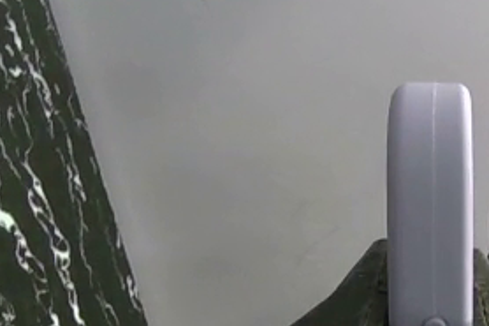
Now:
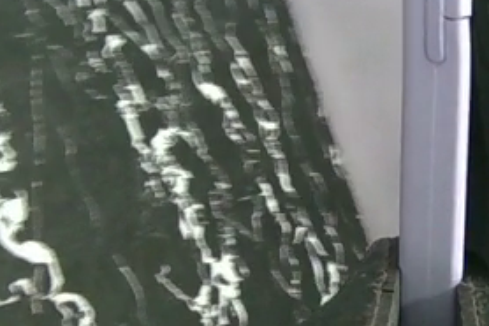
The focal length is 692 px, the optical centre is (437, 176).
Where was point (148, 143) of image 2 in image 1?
out of view
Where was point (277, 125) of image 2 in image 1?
[71, 256]
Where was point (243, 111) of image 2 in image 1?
[37, 240]
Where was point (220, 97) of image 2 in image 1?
[13, 225]
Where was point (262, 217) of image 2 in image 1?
out of view
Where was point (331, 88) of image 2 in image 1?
[130, 220]
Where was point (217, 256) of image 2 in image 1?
out of view
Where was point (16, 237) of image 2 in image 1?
out of view
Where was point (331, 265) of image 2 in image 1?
out of view
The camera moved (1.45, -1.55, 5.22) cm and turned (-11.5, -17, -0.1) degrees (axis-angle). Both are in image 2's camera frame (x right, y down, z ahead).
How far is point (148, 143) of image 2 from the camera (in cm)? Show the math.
Same point in image 1: out of view, so can't triangulate
Estimated depth ≈ 50.6 cm
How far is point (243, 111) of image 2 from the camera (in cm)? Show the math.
Same point in image 1: (37, 240)
Lens distortion: too large to triangulate
Estimated depth ≈ 62.2 cm
